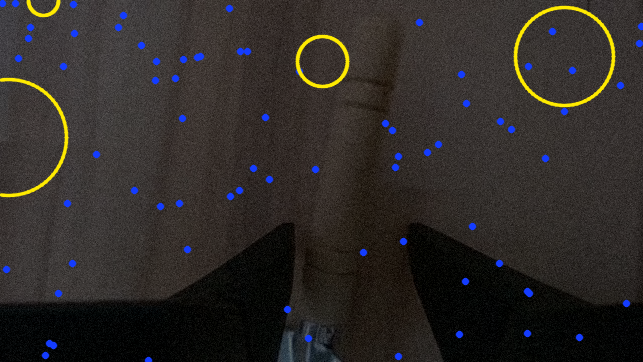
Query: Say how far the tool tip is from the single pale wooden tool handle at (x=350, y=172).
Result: ~2.6 cm
